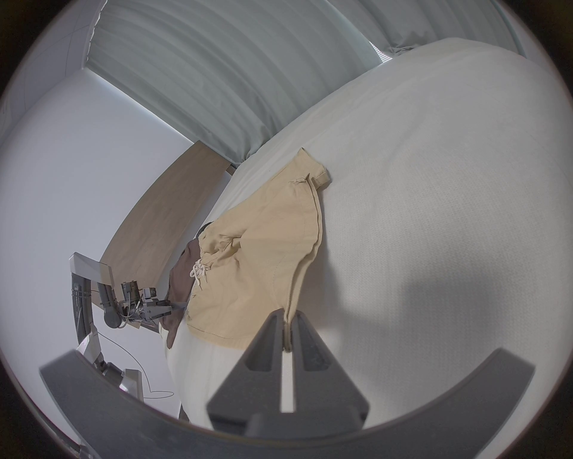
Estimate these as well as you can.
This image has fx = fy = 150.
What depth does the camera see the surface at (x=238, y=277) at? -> 267mm
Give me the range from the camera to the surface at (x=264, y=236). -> 234mm
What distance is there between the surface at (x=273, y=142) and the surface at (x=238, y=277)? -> 914mm
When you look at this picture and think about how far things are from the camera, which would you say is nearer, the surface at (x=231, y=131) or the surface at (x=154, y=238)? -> The surface at (x=154, y=238)
